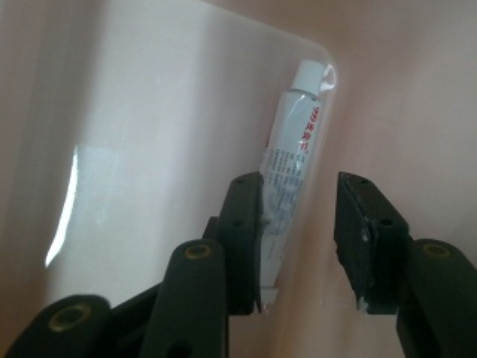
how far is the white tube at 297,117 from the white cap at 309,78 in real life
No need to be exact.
1 in.
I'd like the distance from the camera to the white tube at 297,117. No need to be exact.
7 in.
